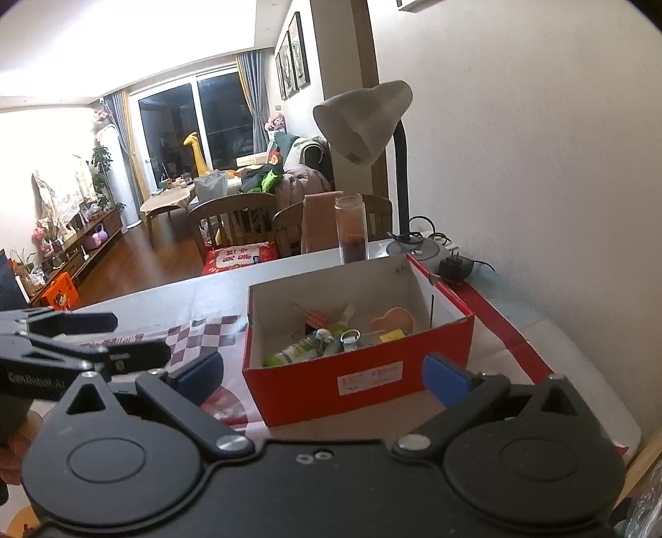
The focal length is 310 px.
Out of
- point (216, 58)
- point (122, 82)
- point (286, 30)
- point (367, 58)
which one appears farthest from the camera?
point (216, 58)

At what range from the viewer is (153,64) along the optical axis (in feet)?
9.55

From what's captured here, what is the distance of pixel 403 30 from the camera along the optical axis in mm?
710

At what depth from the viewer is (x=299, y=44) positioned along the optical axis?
6.427 ft

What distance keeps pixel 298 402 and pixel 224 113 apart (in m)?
4.85

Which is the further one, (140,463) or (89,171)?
(89,171)

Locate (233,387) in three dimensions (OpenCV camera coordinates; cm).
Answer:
(-13.9, 15.8, 44.1)

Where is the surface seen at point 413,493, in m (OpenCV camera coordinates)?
(0.015, 0.036, 0.042)

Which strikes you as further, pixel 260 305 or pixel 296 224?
pixel 296 224

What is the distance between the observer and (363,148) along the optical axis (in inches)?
19.56

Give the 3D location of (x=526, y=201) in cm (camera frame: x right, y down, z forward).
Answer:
(41.7, -16.9, 52.3)

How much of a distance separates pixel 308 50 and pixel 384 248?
204.4 cm

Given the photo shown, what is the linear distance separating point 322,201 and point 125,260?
2959mm

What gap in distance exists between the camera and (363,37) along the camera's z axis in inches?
64.52

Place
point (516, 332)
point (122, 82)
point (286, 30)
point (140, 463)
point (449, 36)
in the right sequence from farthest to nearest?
point (122, 82) → point (286, 30) → point (449, 36) → point (516, 332) → point (140, 463)

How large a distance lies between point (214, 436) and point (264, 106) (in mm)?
4944

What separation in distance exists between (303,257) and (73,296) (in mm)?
2838

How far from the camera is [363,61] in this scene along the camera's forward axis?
1.73 m

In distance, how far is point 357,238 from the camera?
0.64 metres

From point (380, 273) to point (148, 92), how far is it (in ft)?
16.53

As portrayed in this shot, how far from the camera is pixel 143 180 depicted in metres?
4.06

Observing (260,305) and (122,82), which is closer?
(260,305)

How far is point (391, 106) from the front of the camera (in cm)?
43.1
